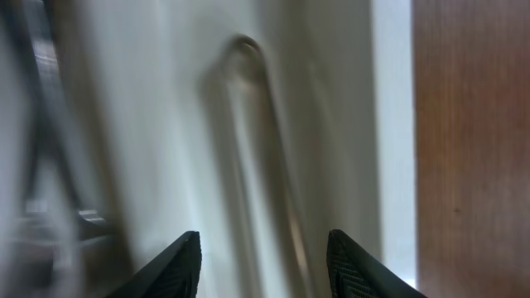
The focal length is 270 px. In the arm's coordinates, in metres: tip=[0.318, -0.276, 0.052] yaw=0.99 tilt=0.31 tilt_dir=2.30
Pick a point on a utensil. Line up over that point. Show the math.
Utensil: at (257, 149)
Going straight down, the gripper lands at: (254, 190)
Offset right in the picture ≈ 0.001 m
Offset up in the picture ≈ 0.024 m
Picture right, in the arm's axes = (cos(yaw), sin(yaw)) = (cos(0.99), sin(0.99)) = (0.549, 0.836)
Picture up, in the arm's axes = (-sin(yaw), cos(yaw)) = (-0.836, 0.549)
Move = offset right × picture right + offset up × picture up = 0.001 × (0.549, 0.836) + 0.024 × (-0.836, 0.549) = (-0.020, 0.014) m
New position = tip + move = (0.318, -0.276) + (-0.020, 0.014) = (0.298, -0.262) m
Distance to move = √((-0.020)² + 0.014²) = 0.024 m
Lined up already (within 0.02 m)? 0.024 ≥ 0.02, so no
